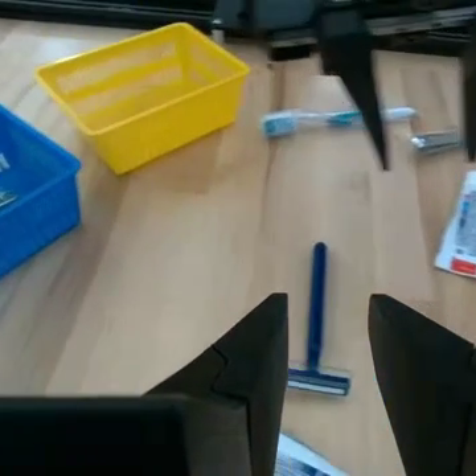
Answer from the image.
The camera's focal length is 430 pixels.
How far back from the lens is the razor at x=317, y=315? Tell me briefly.
Its depth is about 28.8 centimetres.
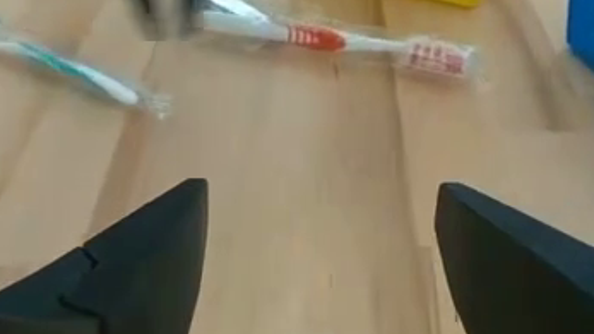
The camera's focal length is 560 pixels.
How far back from the lens is the teal toothbrush at x=45, y=53? Tell me briefly.
Its depth is about 31.1 centimetres.
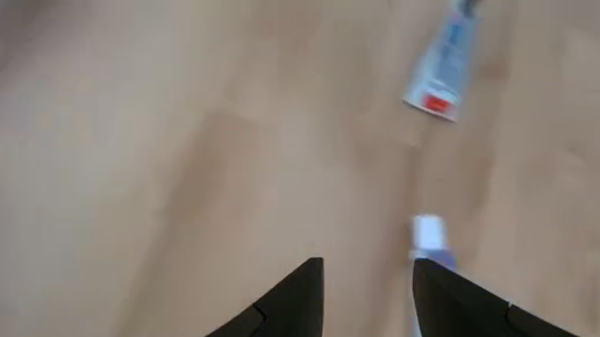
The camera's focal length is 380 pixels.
How far back from the lens is the red-marked tube at x=441, y=76? Tell me briefly.
Its depth is about 25.8 centimetres.
